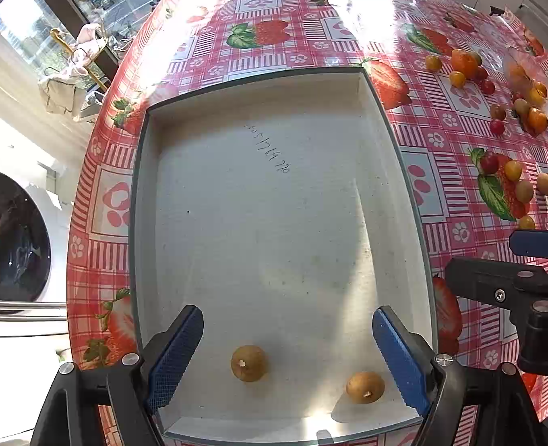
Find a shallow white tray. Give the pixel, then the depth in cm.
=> (269,86), 19 centimeters
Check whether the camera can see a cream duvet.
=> Nope
